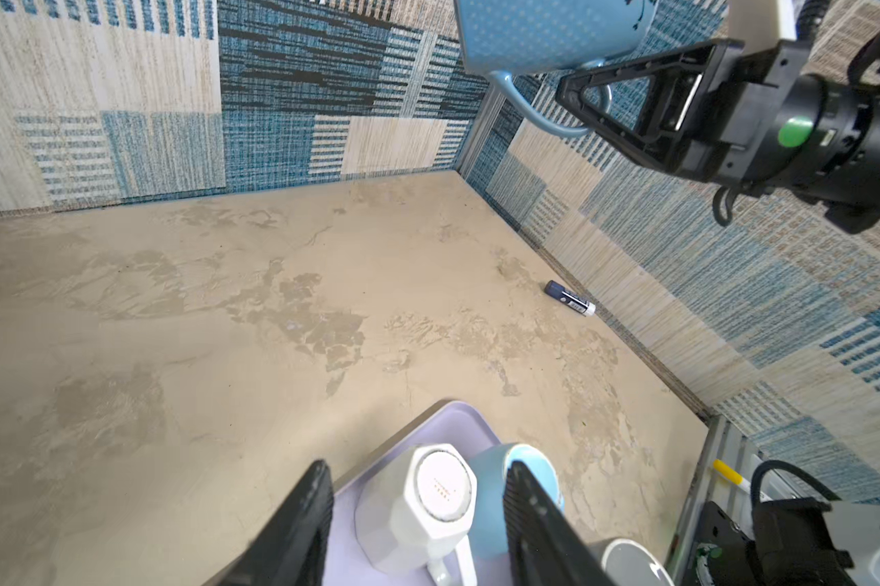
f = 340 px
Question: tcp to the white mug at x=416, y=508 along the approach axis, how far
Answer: ~0.09 metres.

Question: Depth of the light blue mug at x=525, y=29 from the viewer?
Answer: ~0.20 metres.

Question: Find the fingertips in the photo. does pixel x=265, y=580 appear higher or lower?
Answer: Lower.

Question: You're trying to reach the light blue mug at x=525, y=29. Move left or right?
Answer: Right.

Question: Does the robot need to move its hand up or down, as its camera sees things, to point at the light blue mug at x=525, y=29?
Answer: Up.

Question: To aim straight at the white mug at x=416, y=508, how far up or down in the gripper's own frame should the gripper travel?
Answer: Down by 0.16 metres.

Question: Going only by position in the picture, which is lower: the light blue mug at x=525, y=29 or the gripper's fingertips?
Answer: The gripper's fingertips.

